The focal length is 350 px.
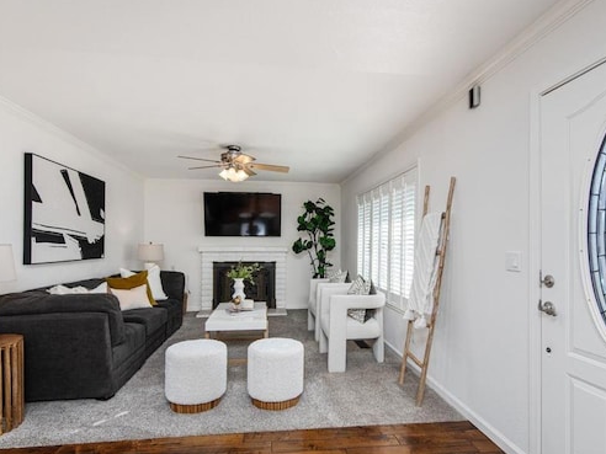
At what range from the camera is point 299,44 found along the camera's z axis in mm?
2194

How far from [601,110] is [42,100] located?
394 cm

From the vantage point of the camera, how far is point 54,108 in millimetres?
3273

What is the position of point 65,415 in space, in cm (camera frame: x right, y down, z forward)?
(-178, 142, 262)

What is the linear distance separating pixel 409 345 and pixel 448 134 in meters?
1.94

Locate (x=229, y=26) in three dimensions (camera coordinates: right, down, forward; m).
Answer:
(-0.41, -1.13, 2.01)

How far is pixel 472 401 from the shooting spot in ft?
8.32

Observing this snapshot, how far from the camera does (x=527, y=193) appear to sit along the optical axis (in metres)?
2.05

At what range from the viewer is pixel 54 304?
2.74 m

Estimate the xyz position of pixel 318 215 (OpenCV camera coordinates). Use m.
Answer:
(0.31, -0.21, 6.85)

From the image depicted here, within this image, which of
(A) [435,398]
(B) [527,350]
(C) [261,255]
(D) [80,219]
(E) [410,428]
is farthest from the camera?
(C) [261,255]

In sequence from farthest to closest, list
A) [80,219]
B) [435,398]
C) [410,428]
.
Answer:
[80,219]
[435,398]
[410,428]

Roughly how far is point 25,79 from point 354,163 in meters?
3.92

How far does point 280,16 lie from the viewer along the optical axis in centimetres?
192

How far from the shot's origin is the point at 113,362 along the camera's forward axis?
2920 millimetres

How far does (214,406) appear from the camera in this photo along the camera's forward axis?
276 cm

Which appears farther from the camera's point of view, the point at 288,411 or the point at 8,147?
the point at 8,147

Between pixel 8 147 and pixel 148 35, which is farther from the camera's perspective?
pixel 8 147

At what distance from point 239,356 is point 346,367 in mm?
1210

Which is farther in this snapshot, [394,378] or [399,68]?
[394,378]

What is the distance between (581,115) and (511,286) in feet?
3.41

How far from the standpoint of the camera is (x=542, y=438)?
6.22 ft

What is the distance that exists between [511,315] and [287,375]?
5.45 feet
